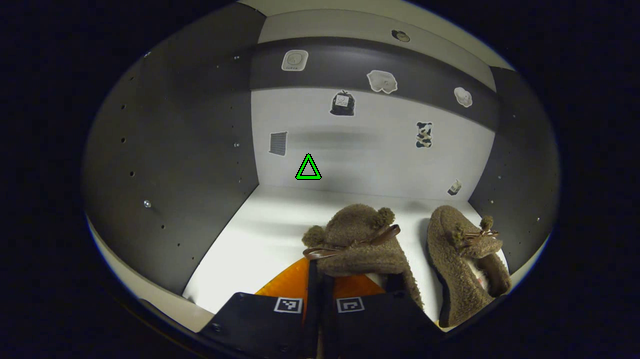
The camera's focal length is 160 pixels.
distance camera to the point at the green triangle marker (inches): 12
